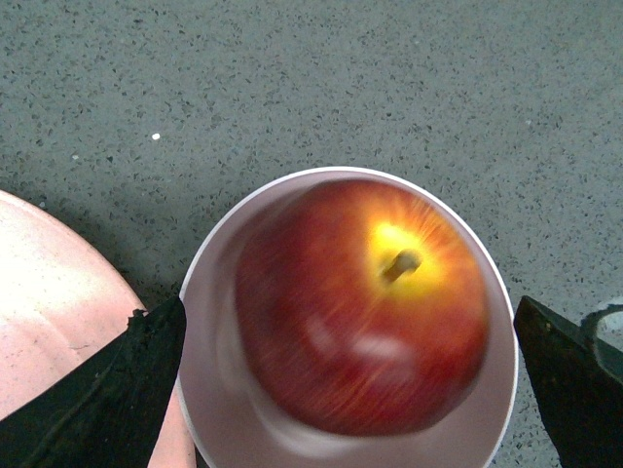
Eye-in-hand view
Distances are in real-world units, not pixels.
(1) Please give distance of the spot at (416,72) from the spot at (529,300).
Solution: 18.0 cm
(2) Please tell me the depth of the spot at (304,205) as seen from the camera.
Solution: 11.1 cm
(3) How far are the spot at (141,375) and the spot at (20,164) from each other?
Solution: 13.8 cm
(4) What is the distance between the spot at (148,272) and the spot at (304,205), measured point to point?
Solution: 8.7 cm
